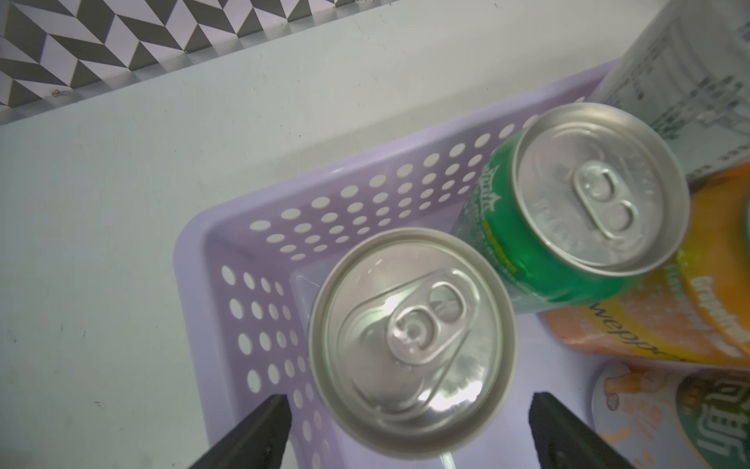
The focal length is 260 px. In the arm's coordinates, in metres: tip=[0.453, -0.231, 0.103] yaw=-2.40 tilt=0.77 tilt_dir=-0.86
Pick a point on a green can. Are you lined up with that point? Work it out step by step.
Green can: at (574, 217)
Where the gripper would land if lowered straight down: (399, 400)
Gap right in the image: about 0.053 m
Gap up in the image: about 0.053 m
Image right, in the arm's axes = (cos(yaw), sin(yaw)) = (cos(-2.40), sin(-2.40)) = (-0.737, -0.675)
Image up, in the arm's axes = (-sin(yaw), cos(yaw)) = (0.675, -0.737)
Move = gap right * image right + gap up * image up = 0.053 * (-0.737, -0.675) + 0.053 * (0.675, -0.737) = (-0.003, -0.075) m
Target = tip + move = (0.453, -0.231) + (-0.003, -0.075) = (0.450, -0.306) m
Length of the move = sqrt((-0.003)^2 + (-0.075)^2) = 0.075 m
Lined up (within 0.02 m)? 0.075 >= 0.02, so no
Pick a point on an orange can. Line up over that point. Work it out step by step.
Orange can: at (681, 318)
Where the gripper would land if lowered straight down: (399, 400)
Gap right in the image: about 0.101 m
Gap up in the image: about 0.027 m
Image right, in the arm's axes = (cos(yaw), sin(yaw)) = (cos(-2.40), sin(-2.40)) = (-0.737, -0.675)
Image up, in the arm's axes = (-sin(yaw), cos(yaw)) = (0.675, -0.737)
Move = gap right * image right + gap up * image up = 0.101 * (-0.737, -0.675) + 0.027 * (0.675, -0.737) = (-0.056, -0.088) m
Target = tip + move = (0.453, -0.231) + (-0.056, -0.088) = (0.397, -0.319) m
Length of the move = sqrt((-0.056)^2 + (-0.088)^2) = 0.104 m
Lined up to begin with (within 0.02 m)? 0.104 >= 0.02, so no
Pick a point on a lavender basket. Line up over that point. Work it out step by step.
Lavender basket: at (259, 249)
Where the gripper would land if lowered straight down: (399, 400)
Gap right in the image: about -0.074 m
Gap up in the image: about 0.063 m
Image right, in the arm's axes = (cos(yaw), sin(yaw)) = (cos(-2.40), sin(-2.40)) = (-0.737, -0.675)
Image up, in the arm's axes = (-sin(yaw), cos(yaw)) = (0.675, -0.737)
Move = gap right * image right + gap up * image up = -0.074 * (-0.737, -0.675) + 0.063 * (0.675, -0.737) = (0.097, 0.004) m
Target = tip + move = (0.453, -0.231) + (0.097, 0.004) = (0.550, -0.227) m
Length of the move = sqrt(0.097^2 + 0.004^2) = 0.097 m
Lined up to begin with (within 0.02 m)? 0.097 >= 0.02, so no
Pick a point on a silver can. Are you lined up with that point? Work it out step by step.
Silver can: at (678, 80)
Where the gripper would land if lowered straight down: (399, 400)
Gap right in the image: about 0.084 m
Gap up in the image: about 0.090 m
Image right, in the arm's axes = (cos(yaw), sin(yaw)) = (cos(-2.40), sin(-2.40)) = (-0.737, -0.675)
Image up, in the arm's axes = (-sin(yaw), cos(yaw)) = (0.675, -0.737)
Move = gap right * image right + gap up * image up = 0.084 * (-0.737, -0.675) + 0.090 * (0.675, -0.737) = (-0.001, -0.123) m
Target = tip + move = (0.453, -0.231) + (-0.001, -0.123) = (0.452, -0.354) m
Length of the move = sqrt((-0.001)^2 + (-0.123)^2) = 0.123 m
Lined up (within 0.02 m)? 0.123 >= 0.02, so no
